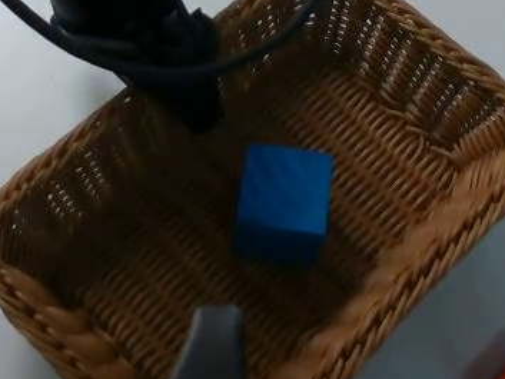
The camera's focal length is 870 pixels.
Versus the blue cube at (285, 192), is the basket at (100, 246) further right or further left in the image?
left
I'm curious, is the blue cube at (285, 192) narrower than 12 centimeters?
yes
